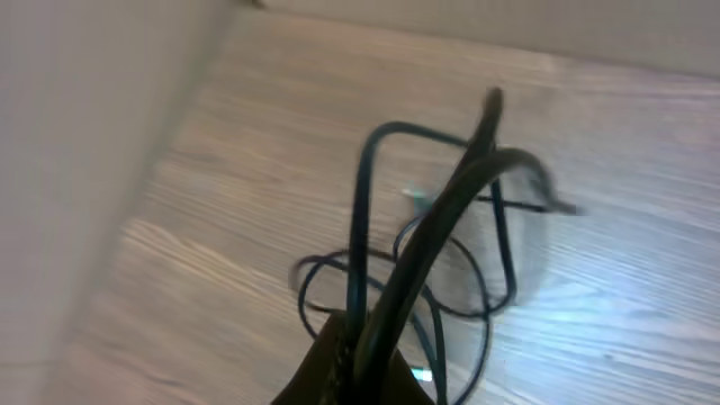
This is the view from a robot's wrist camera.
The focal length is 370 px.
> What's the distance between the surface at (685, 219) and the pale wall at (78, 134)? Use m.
They're about 0.70 m apart.
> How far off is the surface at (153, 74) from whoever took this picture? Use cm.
Looks like 54 cm.
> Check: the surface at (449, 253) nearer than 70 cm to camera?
Yes.
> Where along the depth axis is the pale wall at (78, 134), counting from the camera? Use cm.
Looks like 47 cm.
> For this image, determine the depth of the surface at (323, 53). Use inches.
About 21 in from the camera.
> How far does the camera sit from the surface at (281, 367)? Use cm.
Maybe 42 cm.
